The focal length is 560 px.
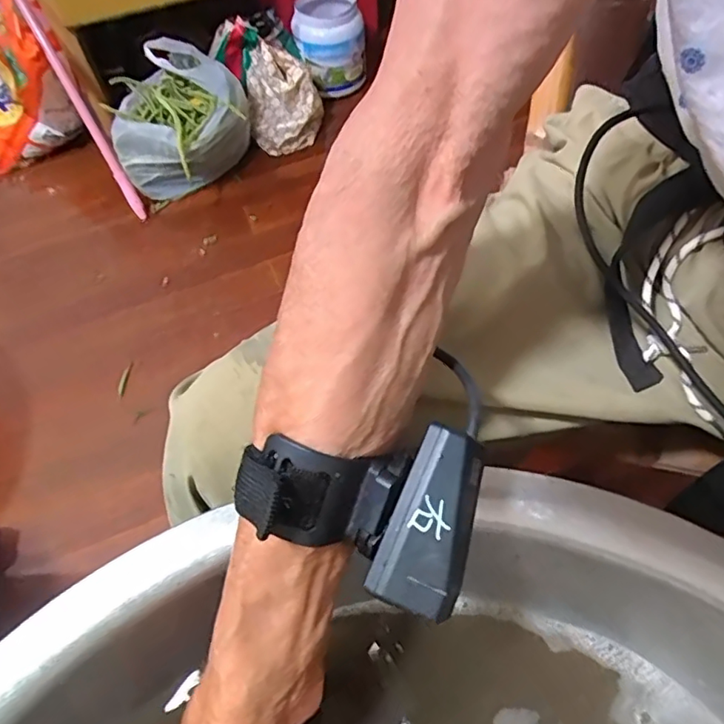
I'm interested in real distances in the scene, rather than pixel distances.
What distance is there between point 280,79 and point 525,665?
40.14 inches

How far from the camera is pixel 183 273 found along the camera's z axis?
0.920 m

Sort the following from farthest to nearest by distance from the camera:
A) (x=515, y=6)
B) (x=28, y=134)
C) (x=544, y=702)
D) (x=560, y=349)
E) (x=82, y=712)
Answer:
1. (x=28, y=134)
2. (x=560, y=349)
3. (x=544, y=702)
4. (x=82, y=712)
5. (x=515, y=6)

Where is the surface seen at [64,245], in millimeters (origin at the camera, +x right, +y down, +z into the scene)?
(-512, -200, 954)

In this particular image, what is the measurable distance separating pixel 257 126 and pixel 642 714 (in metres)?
1.076

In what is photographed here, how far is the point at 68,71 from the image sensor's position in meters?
0.997

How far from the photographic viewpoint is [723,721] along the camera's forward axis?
260 millimetres

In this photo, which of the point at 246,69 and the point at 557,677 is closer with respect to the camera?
the point at 557,677

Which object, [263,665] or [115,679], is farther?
[115,679]

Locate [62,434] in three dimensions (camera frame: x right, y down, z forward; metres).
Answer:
(-0.402, 0.097, 0.745)

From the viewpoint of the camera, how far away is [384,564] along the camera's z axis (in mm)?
207

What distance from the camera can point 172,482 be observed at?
274 mm

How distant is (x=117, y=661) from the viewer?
248 millimetres

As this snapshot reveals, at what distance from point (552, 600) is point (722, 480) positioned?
12.0 cm

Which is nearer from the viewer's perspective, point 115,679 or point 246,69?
point 115,679

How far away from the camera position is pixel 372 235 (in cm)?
19.7

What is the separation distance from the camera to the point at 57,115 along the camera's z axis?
975mm

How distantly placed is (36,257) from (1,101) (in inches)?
14.09

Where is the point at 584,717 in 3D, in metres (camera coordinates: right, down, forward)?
(0.108, 0.172, 0.268)

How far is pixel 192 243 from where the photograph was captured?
939 millimetres

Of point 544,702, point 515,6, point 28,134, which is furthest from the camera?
point 28,134

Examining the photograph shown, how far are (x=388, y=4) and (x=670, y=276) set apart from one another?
1201 mm

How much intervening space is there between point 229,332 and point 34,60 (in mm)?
589
